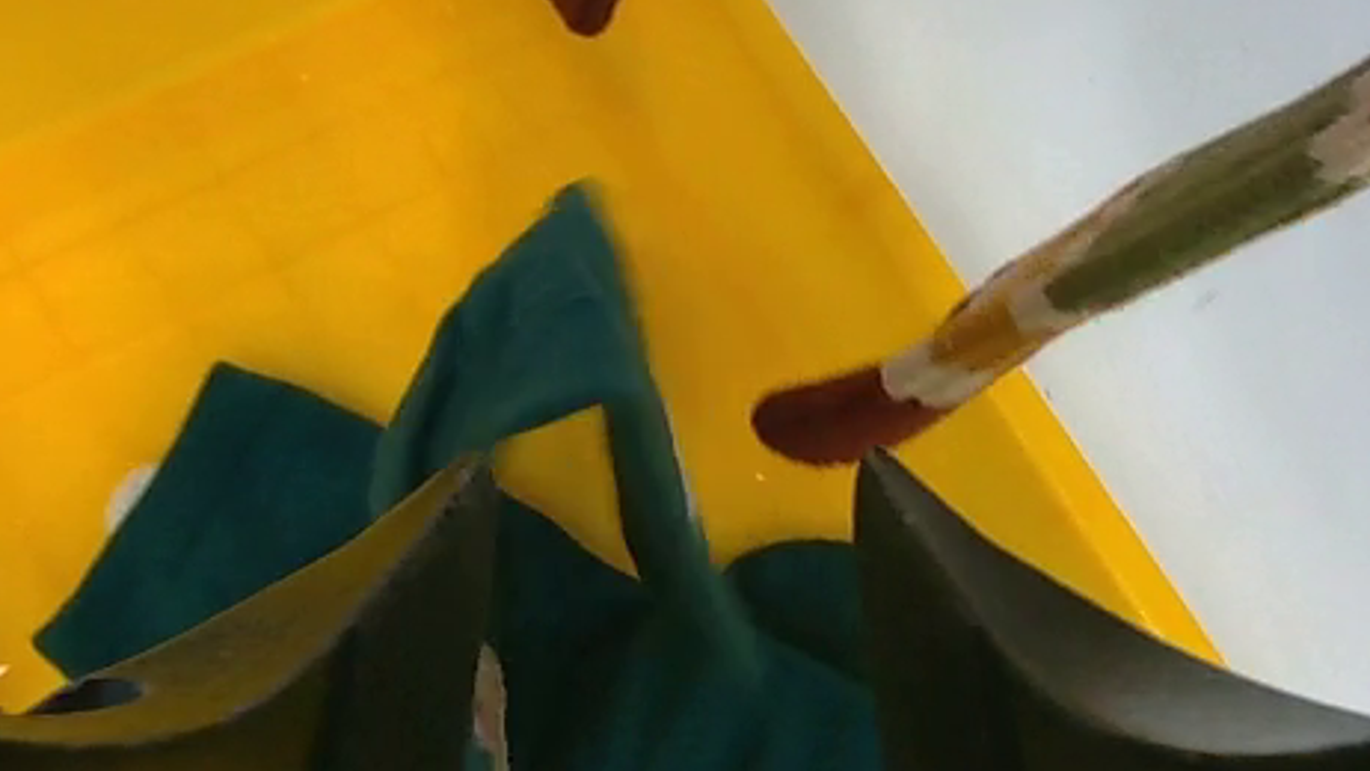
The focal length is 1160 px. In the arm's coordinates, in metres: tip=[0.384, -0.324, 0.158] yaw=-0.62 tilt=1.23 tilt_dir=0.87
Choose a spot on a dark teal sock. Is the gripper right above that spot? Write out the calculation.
Dark teal sock: pixel (603, 683)
Where the gripper would land: (547, 599)
Gap right in the picture: about 0.013 m
Gap up in the picture: about -0.019 m
Picture right, in the arm's axes = (cos(yaw), sin(yaw)) = (cos(-0.62), sin(-0.62)) = (0.814, -0.581)
Picture up, in the arm's axes = (-sin(yaw), cos(yaw)) = (0.581, 0.814)
Move = gap right * picture right + gap up * picture up = 0.013 * (0.814, -0.581) + (-0.019) * (0.581, 0.814) = (0.000, -0.023) m
New position = tip + move = (0.384, -0.324) + (0.000, -0.023) = (0.384, -0.347) m
Distance to move = sqrt(0.000^2 + (-0.023)^2) = 0.023 m
Lined up (within 0.02 m)? 0.023 >= 0.02, so no
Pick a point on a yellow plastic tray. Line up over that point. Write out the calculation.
Yellow plastic tray: pixel (10, 206)
Where the gripper would land: (547, 599)
Gap right in the picture: about -0.134 m
Gap up in the picture: about 0.092 m
Picture right, in the arm's axes = (cos(yaw), sin(yaw)) = (cos(-0.62), sin(-0.62)) = (0.814, -0.581)
Picture up, in the arm's axes = (-sin(yaw), cos(yaw)) = (0.581, 0.814)
Move = gap right * picture right + gap up * picture up = -0.134 * (0.814, -0.581) + 0.092 * (0.581, 0.814) = (-0.056, 0.153) m
New position = tip + move = (0.384, -0.324) + (-0.056, 0.153) = (0.328, -0.171) m
Distance to move = sqrt((-0.056)^2 + 0.153^2) = 0.163 m
Lined up before moving (within 0.02 m)? 0.163 >= 0.02, so no
